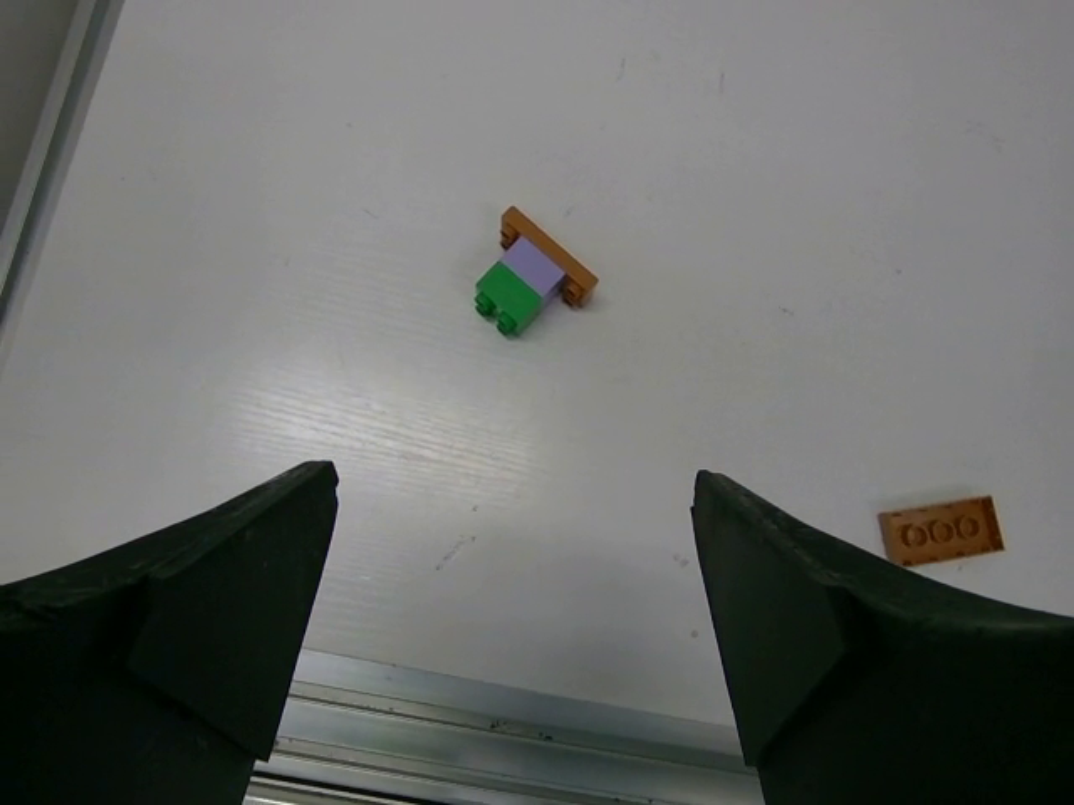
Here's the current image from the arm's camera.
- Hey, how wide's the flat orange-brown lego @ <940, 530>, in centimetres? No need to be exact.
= 3
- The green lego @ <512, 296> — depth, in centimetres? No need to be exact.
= 35
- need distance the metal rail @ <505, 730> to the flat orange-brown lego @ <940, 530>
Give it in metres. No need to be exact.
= 0.27
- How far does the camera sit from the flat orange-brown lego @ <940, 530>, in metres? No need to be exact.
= 0.37
